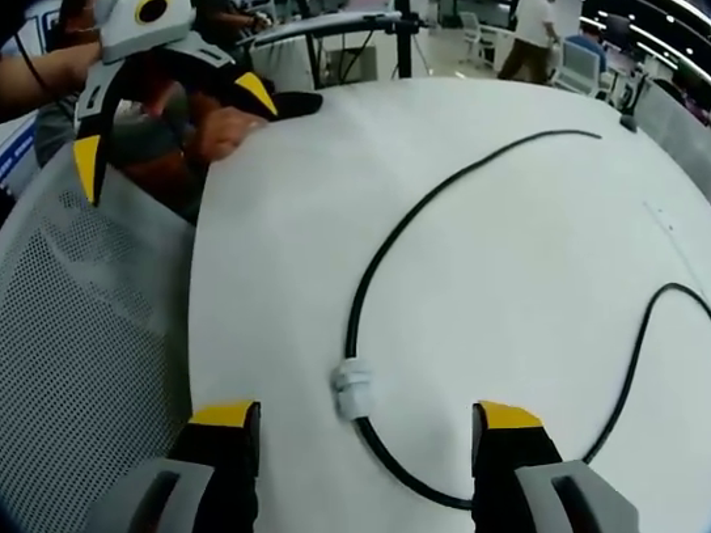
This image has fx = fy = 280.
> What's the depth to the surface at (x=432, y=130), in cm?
32.4 cm.
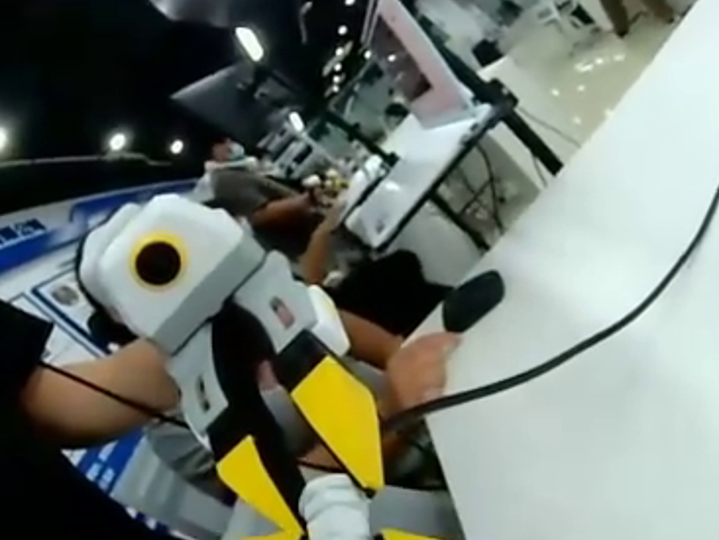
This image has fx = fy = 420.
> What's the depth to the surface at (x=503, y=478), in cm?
29.3 cm.
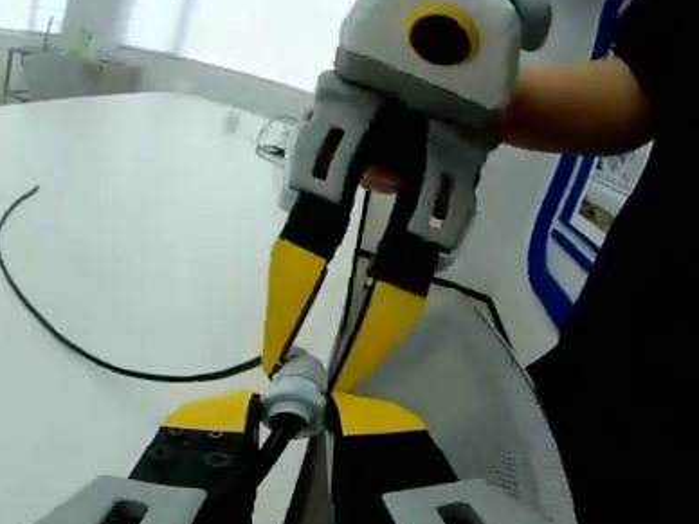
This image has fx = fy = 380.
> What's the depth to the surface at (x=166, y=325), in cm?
39.3 cm.
